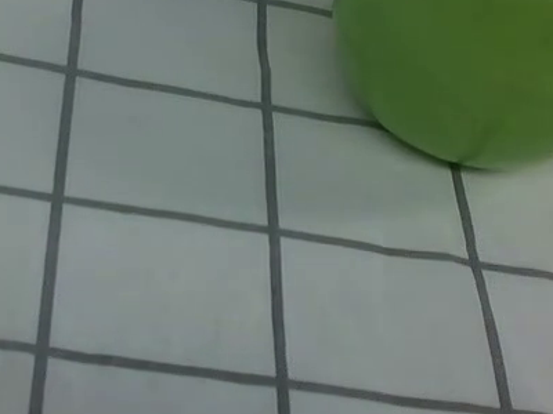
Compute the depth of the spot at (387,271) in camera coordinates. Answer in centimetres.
~26.7 cm.
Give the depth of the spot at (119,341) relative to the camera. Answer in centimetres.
~23.4 cm.
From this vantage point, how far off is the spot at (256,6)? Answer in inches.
~12.3 in.
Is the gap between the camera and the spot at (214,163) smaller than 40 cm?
Yes.
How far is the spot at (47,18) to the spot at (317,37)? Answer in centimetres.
~6.8 cm.
